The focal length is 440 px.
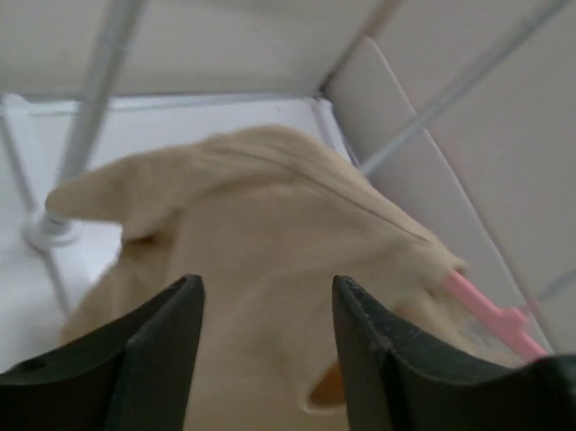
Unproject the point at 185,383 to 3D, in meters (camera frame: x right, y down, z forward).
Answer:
(-0.030, 0.048, 0.123)

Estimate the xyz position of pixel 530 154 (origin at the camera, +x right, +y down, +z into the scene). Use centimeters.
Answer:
(38.3, -9.6, 69.5)

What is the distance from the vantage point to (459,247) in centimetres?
81.0

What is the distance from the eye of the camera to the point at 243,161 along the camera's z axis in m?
0.223

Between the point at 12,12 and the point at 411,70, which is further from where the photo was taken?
the point at 411,70

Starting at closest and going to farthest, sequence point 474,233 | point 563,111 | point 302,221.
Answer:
1. point 302,221
2. point 563,111
3. point 474,233

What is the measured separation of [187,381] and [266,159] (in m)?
0.122

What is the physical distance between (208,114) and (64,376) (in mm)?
723

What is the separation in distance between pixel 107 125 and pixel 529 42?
2.099 feet

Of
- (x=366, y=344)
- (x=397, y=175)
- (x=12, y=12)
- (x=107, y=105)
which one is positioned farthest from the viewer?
(x=397, y=175)

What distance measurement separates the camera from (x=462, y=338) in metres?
0.228

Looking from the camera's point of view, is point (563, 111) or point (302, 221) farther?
point (563, 111)

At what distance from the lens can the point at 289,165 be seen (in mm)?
217

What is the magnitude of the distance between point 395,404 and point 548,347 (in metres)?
0.800

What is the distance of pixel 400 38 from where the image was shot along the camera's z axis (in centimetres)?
81.9

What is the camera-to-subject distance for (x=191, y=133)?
71.6cm

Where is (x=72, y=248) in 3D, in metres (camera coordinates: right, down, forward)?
(-0.257, 0.039, 0.515)

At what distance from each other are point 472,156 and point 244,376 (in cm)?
63.8

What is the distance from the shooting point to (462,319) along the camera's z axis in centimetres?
22.8

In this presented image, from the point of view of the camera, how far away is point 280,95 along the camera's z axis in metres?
0.873

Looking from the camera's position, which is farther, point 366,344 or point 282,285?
point 282,285

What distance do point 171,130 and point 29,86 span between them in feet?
0.658

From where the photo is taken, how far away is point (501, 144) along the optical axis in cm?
72.4
